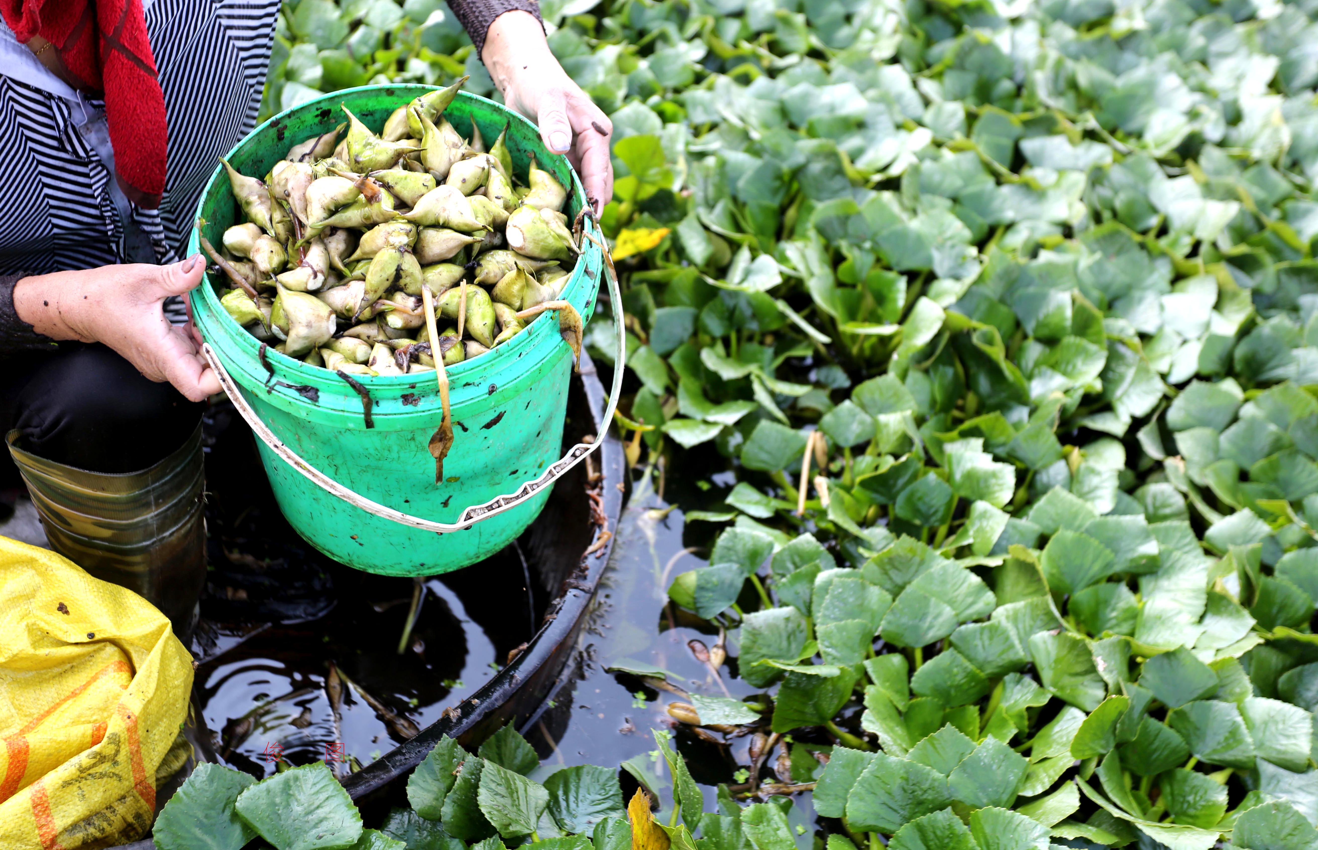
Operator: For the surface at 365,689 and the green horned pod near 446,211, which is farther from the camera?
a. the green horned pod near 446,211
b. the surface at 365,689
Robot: b
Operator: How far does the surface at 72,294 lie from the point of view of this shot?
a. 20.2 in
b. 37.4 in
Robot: b
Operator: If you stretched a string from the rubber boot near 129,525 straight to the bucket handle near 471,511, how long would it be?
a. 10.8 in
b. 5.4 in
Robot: a
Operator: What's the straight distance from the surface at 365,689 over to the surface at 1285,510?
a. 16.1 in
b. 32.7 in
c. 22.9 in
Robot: b
